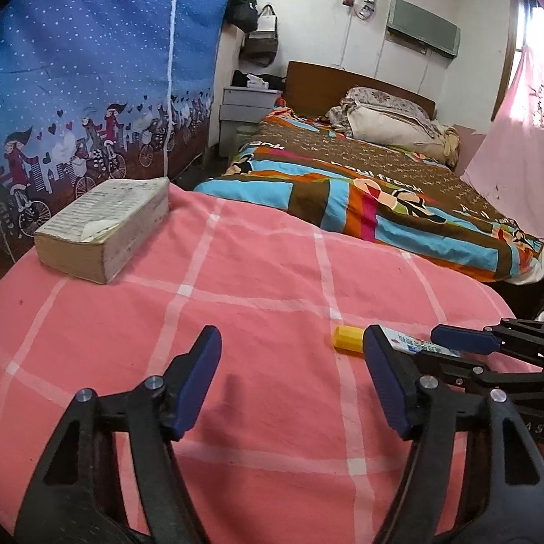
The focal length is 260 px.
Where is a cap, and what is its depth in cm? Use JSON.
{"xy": [348, 338], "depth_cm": 14.9}
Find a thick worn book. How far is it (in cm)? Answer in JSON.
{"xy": [106, 226], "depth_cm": 15.5}
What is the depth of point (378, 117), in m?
1.557
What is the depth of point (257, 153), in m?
0.791
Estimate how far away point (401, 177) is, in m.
1.009
